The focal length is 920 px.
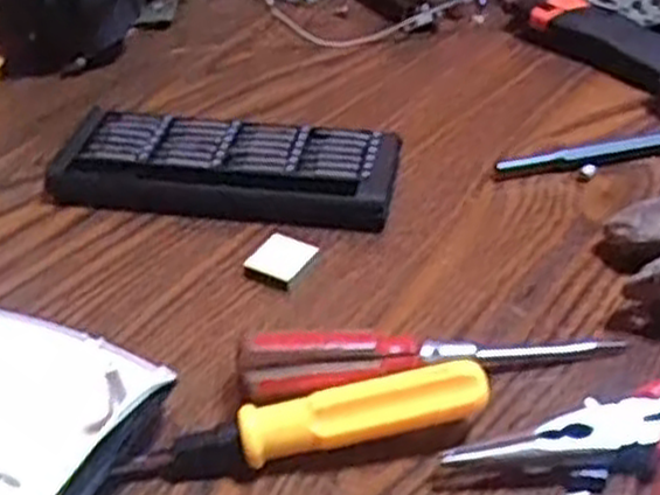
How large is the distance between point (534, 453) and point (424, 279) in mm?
104

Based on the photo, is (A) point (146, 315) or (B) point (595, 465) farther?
(A) point (146, 315)

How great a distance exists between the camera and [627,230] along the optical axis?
376 millimetres

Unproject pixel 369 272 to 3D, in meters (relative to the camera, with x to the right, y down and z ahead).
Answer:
(0.017, 0.011, 0.386)

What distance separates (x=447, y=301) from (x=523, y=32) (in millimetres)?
242

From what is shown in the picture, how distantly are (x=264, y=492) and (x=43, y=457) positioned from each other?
7.2 centimetres

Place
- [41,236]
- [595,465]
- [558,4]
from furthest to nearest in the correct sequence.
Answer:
[558,4] > [41,236] > [595,465]

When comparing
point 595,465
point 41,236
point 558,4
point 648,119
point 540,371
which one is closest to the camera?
point 595,465

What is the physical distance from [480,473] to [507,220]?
144mm

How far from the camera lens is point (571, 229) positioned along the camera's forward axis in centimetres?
40.4

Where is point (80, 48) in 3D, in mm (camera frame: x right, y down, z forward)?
(-137, -110, 513)

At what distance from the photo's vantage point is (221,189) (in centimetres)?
41.8

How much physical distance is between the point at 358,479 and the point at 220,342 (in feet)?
0.27

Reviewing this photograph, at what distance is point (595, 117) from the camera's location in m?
0.48

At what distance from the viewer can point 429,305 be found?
0.37m

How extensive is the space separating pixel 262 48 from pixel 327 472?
0.31 meters

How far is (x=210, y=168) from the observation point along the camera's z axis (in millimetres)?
426

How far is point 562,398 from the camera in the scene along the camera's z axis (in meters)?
0.33

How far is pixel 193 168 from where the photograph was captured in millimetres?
427

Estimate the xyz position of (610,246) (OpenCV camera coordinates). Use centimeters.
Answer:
(11.9, 0.0, 38.5)

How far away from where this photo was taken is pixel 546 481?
0.974 ft

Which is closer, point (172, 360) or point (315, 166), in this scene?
point (172, 360)

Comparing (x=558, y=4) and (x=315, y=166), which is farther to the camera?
(x=558, y=4)
